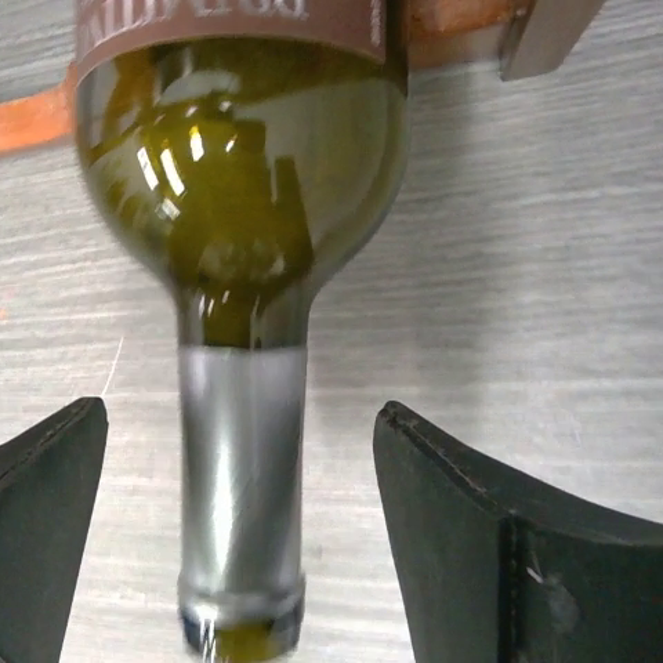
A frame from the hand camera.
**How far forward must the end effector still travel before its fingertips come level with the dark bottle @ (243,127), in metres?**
0.019

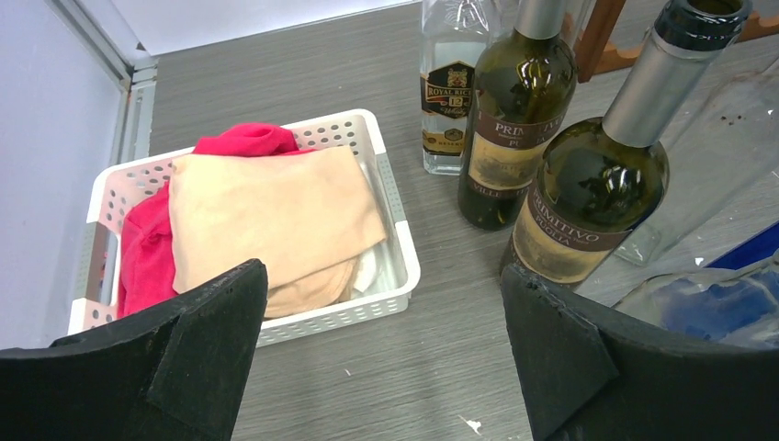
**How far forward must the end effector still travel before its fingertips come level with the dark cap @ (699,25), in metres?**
0.068

